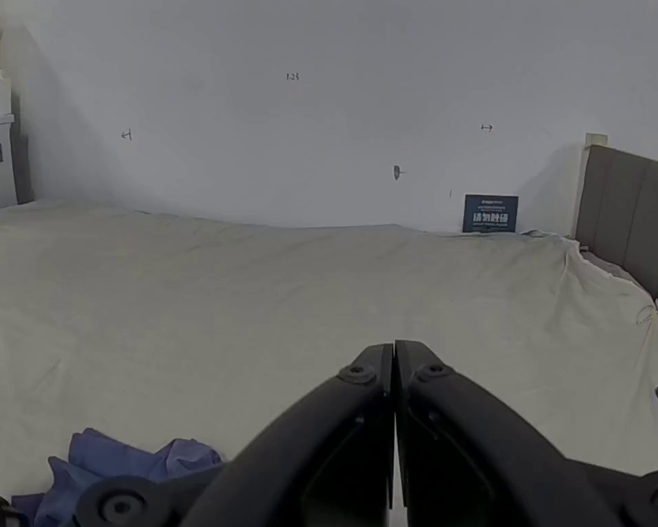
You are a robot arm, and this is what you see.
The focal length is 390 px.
Input: Pixel (581, 343) vs pixel (588, 30), which is nearer the lens?
Output: pixel (581, 343)
Input: Order pixel (126, 68) and pixel (587, 326) by distance to the camera: which is closest?
Output: pixel (587, 326)
Input: Find the distance between pixel (126, 68) and pixel (413, 205). Use inches. Number only.
Output: 44.4
